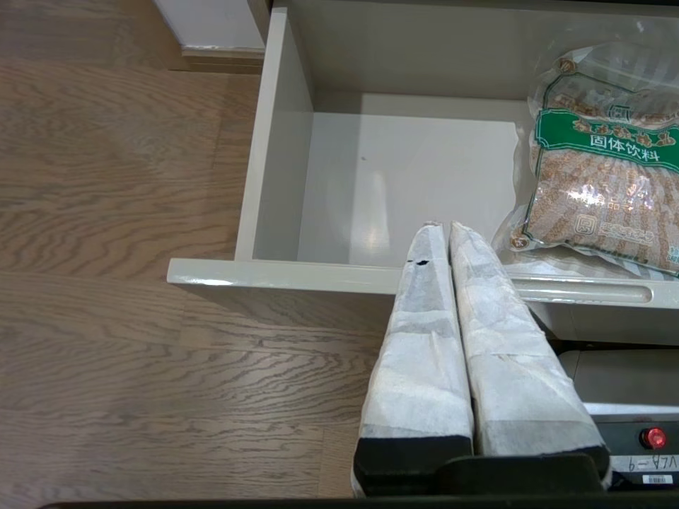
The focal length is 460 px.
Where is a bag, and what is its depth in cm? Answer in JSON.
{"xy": [617, 101], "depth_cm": 56.1}
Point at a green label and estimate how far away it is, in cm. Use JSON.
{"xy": [661, 149], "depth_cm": 54.3}
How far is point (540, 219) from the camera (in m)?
0.536
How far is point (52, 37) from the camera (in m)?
1.090
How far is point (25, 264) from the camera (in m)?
0.948
